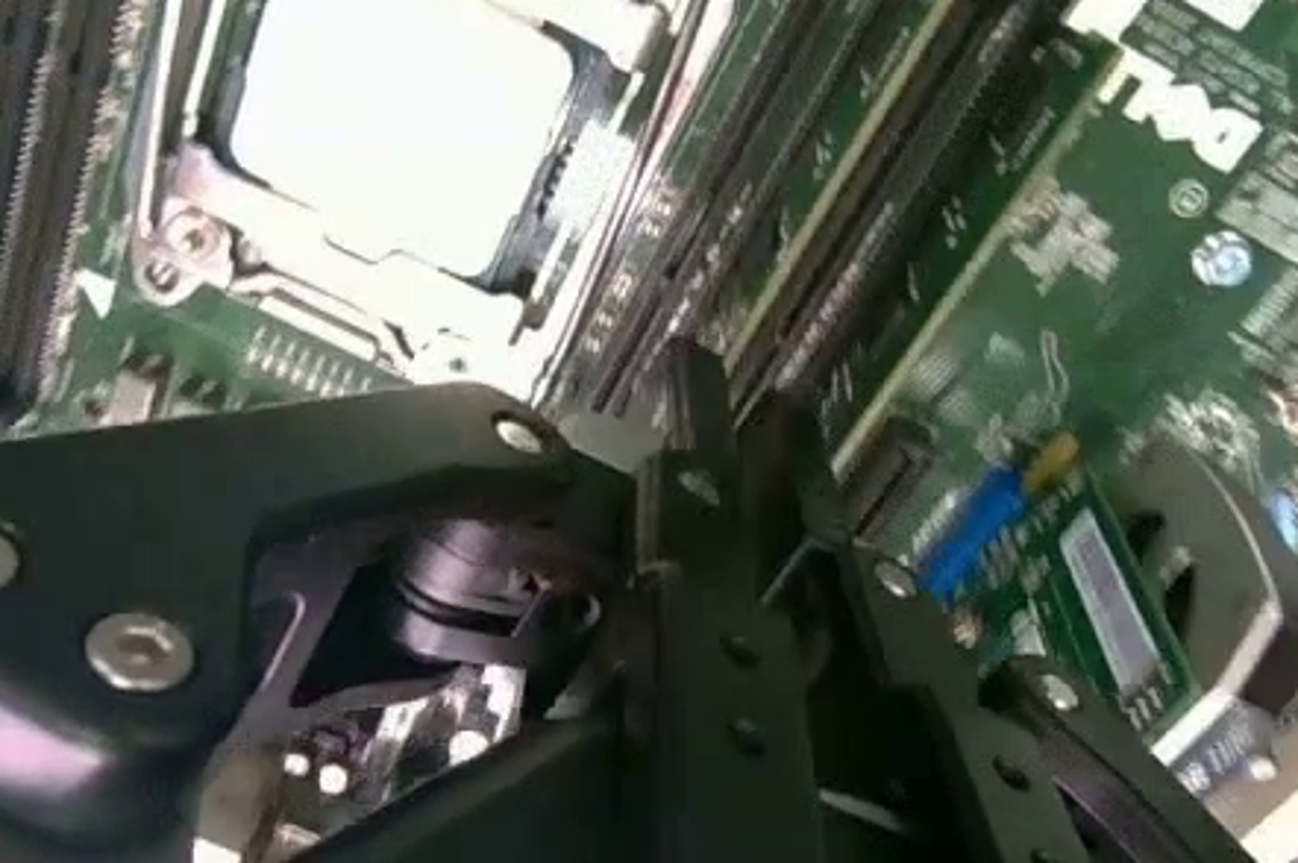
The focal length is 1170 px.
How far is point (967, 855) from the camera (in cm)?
8.3
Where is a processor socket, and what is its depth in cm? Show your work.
Location: (450, 33)
Edge pixels: (162, 41), (675, 128)
Span in pixels = √((675 − 162)² + (128 − 41)²) = 520 px
Real span ≈ 7.7 cm
Distance = focal length × real span ÷ span in pixels = 1170 × 7.7 ÷ 520 = 17.3 cm
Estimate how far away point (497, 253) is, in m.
0.18
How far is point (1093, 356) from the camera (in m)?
0.19
